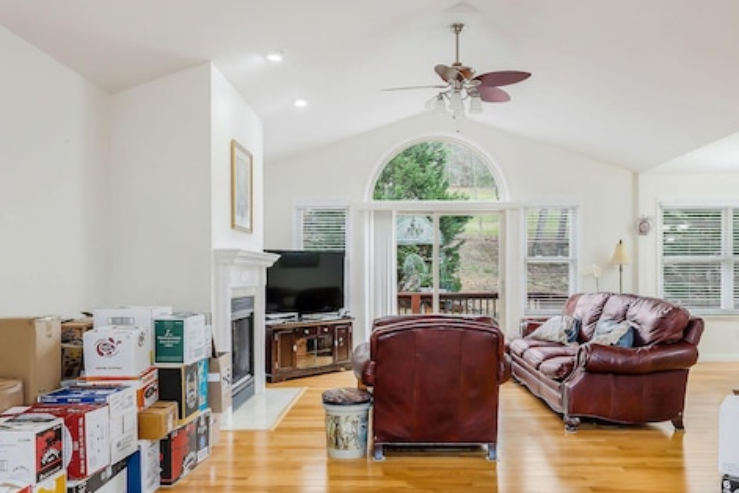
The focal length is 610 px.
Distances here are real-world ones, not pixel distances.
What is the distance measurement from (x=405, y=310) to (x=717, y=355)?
4.16m

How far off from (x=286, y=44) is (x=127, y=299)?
7.44 ft

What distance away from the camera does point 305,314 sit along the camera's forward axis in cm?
728

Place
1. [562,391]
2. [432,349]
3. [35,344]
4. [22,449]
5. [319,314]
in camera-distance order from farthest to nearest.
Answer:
[319,314] > [562,391] > [432,349] > [35,344] > [22,449]

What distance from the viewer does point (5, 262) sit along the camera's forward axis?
349 cm

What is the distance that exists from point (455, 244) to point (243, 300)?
3.62 meters

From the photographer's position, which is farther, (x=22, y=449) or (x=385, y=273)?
(x=385, y=273)

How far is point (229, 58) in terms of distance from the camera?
15.5ft

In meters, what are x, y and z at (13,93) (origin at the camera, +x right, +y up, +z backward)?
(-2.04, 0.87, -3.63)

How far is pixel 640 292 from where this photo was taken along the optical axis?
8011 millimetres

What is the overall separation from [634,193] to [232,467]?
21.5 feet

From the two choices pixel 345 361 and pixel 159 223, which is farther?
pixel 345 361

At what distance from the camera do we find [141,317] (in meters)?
3.53

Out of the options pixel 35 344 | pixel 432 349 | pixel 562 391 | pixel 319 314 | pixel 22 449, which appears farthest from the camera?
pixel 319 314

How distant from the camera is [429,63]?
614cm

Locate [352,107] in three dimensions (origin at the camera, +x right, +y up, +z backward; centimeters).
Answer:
(-19, 154, -692)

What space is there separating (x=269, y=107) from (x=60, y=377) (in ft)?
11.6

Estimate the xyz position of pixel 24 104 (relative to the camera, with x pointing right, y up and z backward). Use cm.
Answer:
(-204, 83, -373)

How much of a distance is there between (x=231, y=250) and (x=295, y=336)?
241 centimetres

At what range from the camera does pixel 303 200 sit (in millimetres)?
8176

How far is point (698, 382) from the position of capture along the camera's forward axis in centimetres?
643

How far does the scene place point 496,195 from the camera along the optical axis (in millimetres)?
8299
